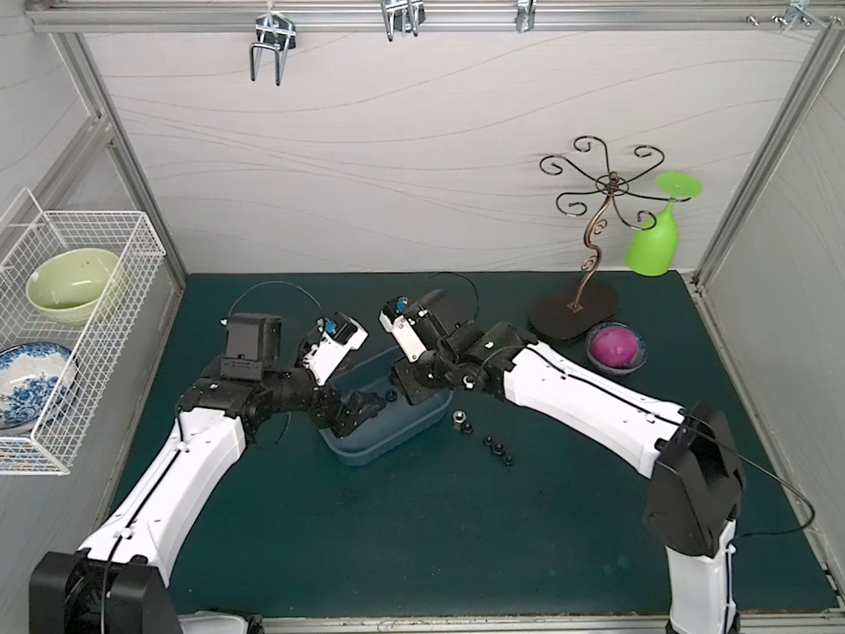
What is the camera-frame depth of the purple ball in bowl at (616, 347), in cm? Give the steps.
Opposite edges: (593, 325), (638, 369)
Actual size ≈ 11.8 cm
Size in pixels = √((638 − 593)² + (369 − 325)²) = 63 px
Focal length ≈ 550 px
Distance from the camera = focal length × actual size ÷ size in pixels = 550 × 11.8 ÷ 63 = 103.0 cm
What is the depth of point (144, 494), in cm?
47.3
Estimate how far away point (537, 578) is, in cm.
83.4
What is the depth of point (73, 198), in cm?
83.6
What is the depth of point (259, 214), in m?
1.14
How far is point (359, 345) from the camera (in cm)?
72.7
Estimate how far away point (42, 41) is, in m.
0.81
